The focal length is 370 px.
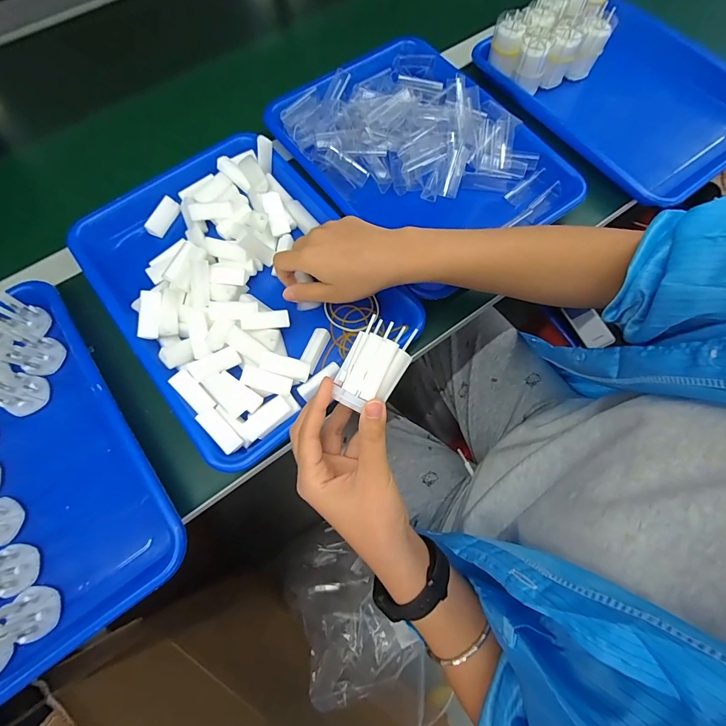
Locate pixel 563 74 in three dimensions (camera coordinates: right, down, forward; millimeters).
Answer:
(264, -380, 491)

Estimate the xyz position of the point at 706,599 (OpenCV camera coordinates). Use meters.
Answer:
(0.165, 0.114, 0.179)

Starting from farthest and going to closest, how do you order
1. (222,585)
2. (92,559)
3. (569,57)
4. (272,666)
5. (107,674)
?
(222,585)
(272,666)
(569,57)
(107,674)
(92,559)

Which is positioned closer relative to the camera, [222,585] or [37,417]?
[37,417]

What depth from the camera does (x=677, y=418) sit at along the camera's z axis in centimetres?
24.9

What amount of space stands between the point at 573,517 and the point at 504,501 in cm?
13.8

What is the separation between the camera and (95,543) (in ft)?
1.114

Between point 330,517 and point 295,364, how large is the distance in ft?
0.475

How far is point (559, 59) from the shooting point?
0.461 metres

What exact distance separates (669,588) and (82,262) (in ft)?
1.785

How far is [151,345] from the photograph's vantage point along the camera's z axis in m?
0.361

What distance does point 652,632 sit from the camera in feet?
0.518

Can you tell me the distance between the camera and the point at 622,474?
0.829 feet

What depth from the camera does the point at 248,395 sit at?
1.153 ft

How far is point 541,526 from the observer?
28.1cm

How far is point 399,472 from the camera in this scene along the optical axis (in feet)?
1.621

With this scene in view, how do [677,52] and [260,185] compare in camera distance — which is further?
[677,52]

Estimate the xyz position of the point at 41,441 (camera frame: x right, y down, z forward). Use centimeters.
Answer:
(-31.2, 7.7, 36.2)

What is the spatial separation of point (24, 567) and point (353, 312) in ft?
1.178

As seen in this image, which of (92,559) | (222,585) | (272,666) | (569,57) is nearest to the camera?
(92,559)

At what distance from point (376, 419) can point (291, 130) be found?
0.391 m

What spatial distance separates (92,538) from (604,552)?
413 millimetres

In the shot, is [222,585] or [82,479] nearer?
[82,479]
